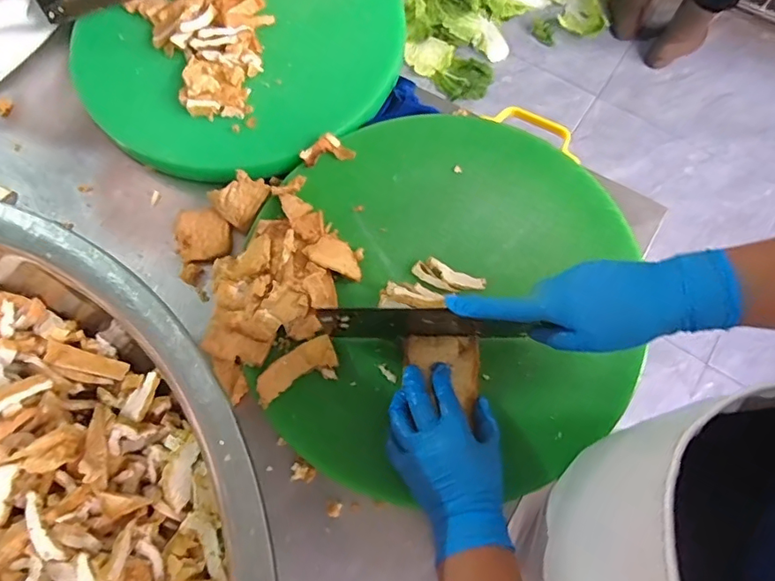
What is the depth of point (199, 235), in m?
0.57
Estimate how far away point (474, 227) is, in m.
0.52
